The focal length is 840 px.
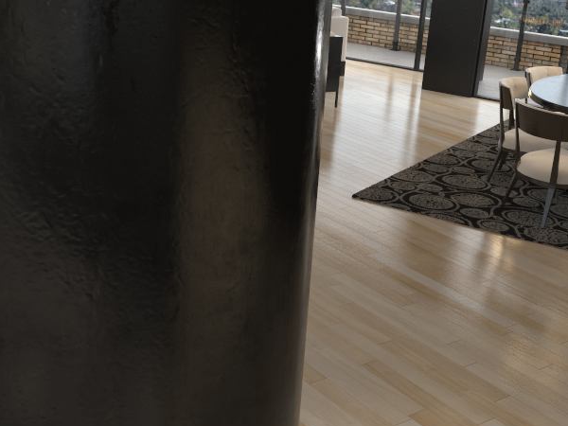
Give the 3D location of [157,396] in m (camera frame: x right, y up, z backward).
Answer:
(-0.17, -0.25, -1.16)

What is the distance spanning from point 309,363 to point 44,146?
2820 mm

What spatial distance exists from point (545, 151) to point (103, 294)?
5.29m

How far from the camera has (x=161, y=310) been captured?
1.12m

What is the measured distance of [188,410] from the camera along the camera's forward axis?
1.19 m

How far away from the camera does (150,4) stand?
0.99 m

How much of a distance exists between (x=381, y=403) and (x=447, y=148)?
4.59m

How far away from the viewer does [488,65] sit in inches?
395

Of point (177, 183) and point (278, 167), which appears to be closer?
point (177, 183)

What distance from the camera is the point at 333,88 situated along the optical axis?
892 cm

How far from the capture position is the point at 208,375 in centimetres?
118

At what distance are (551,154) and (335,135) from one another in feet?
7.99

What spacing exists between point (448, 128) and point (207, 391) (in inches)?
298

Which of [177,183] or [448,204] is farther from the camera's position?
[448,204]

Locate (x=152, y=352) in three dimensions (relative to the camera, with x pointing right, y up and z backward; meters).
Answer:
(-0.18, -0.19, -1.14)

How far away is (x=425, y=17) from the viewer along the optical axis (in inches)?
455

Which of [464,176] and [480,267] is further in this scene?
[464,176]

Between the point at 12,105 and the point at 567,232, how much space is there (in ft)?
16.7

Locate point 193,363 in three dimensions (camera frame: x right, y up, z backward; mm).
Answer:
(-125, -210, -1164)

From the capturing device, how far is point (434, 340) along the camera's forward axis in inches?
157

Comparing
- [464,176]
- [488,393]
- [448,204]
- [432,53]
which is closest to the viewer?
[488,393]

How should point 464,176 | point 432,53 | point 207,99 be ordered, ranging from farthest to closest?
point 432,53
point 464,176
point 207,99

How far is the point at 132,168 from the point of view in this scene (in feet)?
3.43
